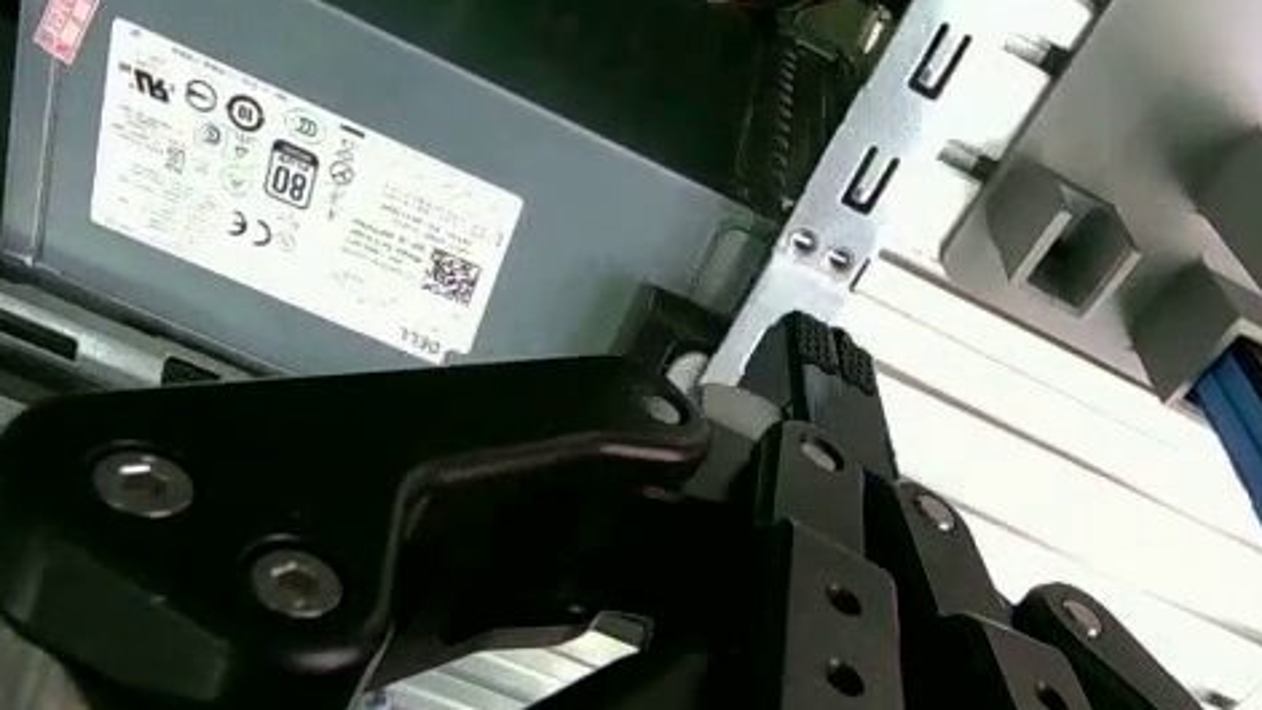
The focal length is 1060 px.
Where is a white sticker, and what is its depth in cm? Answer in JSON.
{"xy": [234, 178], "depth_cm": 20.1}
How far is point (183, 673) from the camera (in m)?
0.067
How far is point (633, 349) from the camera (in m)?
0.211
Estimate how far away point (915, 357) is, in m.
0.393
